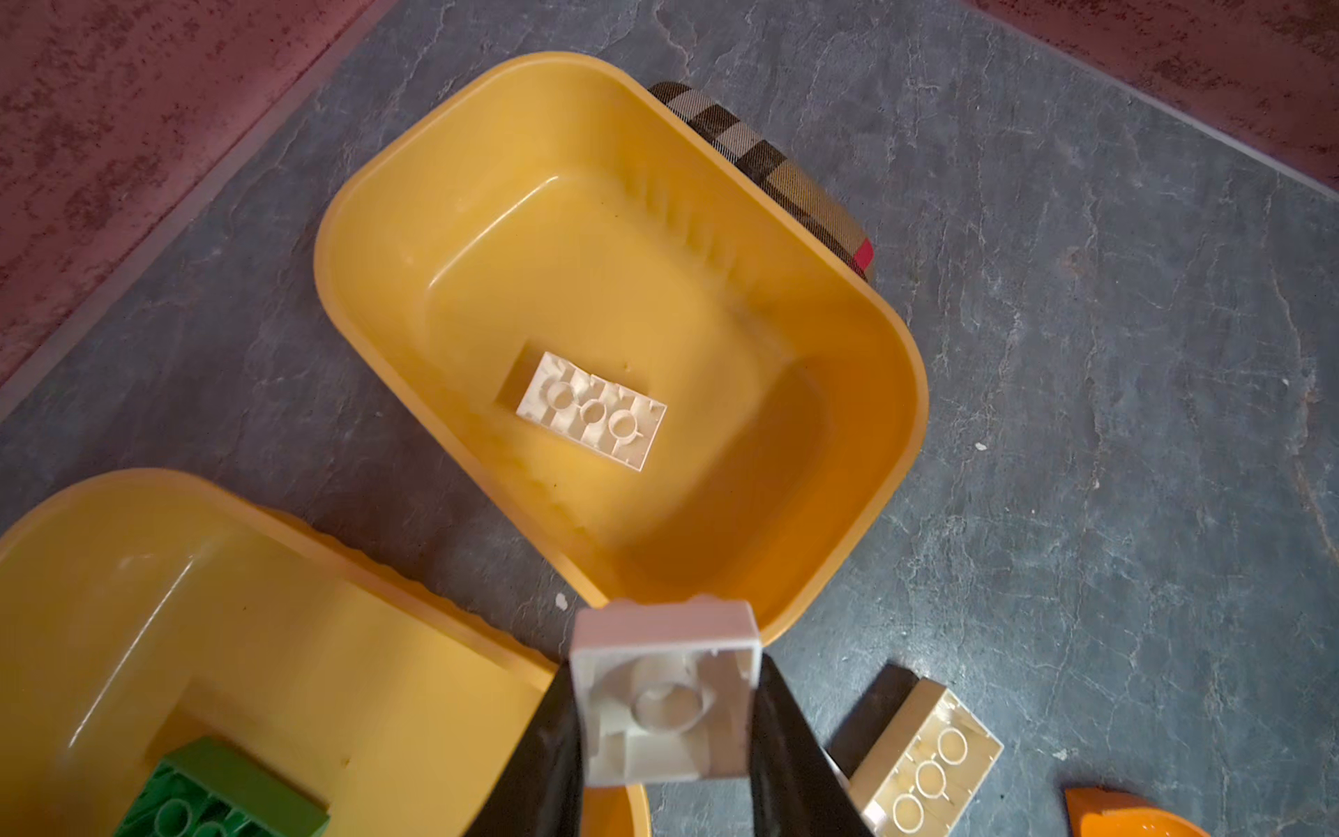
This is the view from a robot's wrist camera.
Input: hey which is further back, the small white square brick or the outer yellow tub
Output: the outer yellow tub
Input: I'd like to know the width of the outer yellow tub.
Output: about 0.16 metres
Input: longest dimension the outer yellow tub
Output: about 0.24 metres
